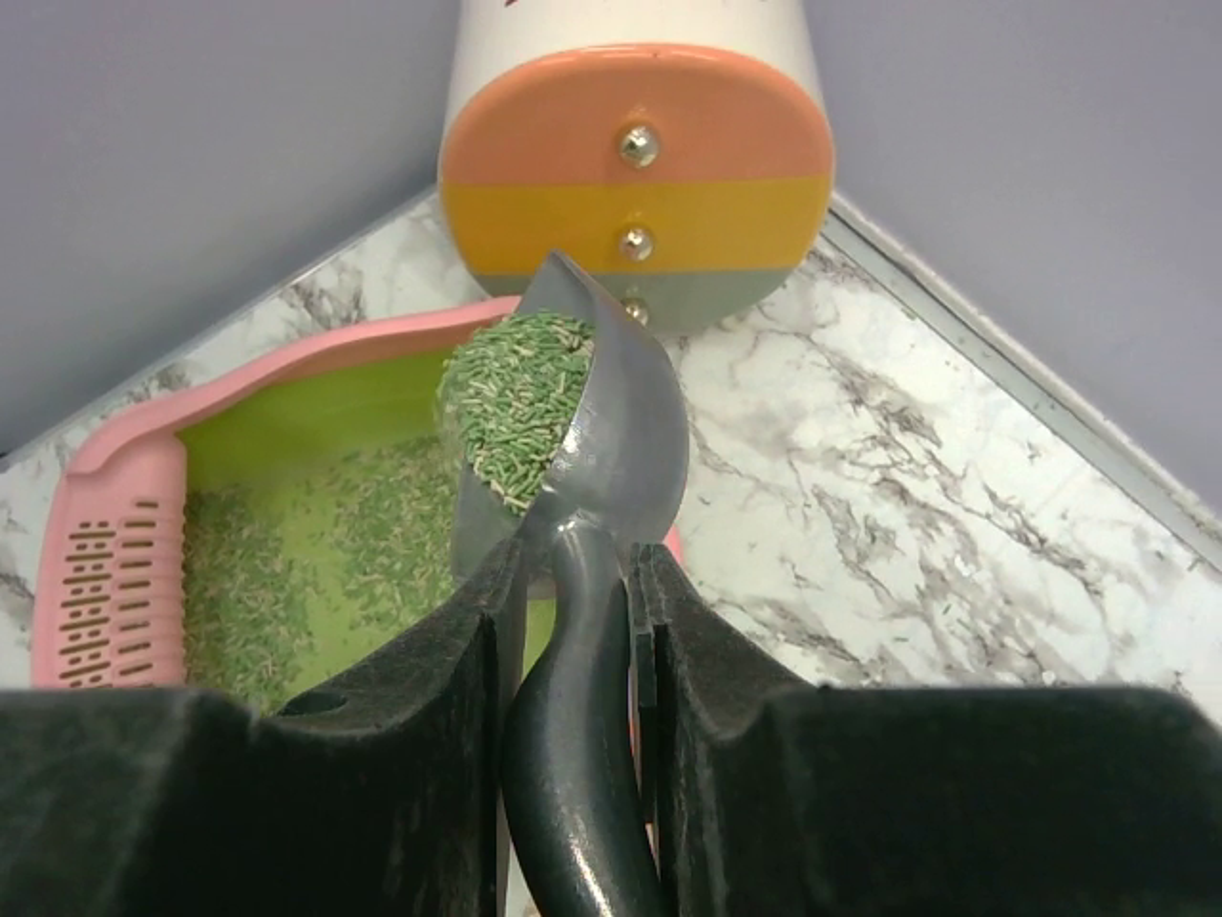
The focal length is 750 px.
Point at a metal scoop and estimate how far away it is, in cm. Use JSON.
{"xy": [617, 476], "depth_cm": 16.3}
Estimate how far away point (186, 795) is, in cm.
3.4
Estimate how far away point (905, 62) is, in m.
0.510
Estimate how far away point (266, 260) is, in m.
0.624
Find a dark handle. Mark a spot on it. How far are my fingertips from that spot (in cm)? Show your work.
Where the fingertips would meet: at (579, 554), depth ~ 14.9 cm
Dark handle: at (566, 765), depth ~ 9.9 cm
Ahead = object depth - fingertip depth = 9.9 - 14.9 = -5.0 cm
Right of the fingertips ~ 0.0 cm
Down from the fingertips ~ 2.2 cm
Distance = sqrt(ahead**2 + right**2 + down**2) = sqrt((-5.0)**2 + 0.0**2 + 2.2**2) = 5.5 cm
